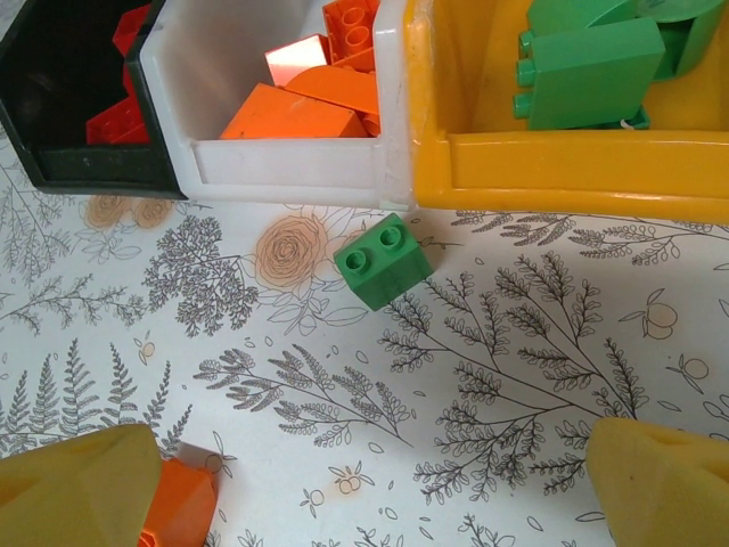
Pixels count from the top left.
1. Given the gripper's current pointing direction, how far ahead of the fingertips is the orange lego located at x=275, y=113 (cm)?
15.8
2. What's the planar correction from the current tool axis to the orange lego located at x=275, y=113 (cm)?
left: 4.5, up: 5.1
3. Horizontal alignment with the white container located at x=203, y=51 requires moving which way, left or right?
left
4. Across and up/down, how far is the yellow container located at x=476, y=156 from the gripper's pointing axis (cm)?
right: 3.9, up: 4.2
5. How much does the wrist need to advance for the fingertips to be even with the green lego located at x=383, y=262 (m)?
0.088
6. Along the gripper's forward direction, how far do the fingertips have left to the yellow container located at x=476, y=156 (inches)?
3.6
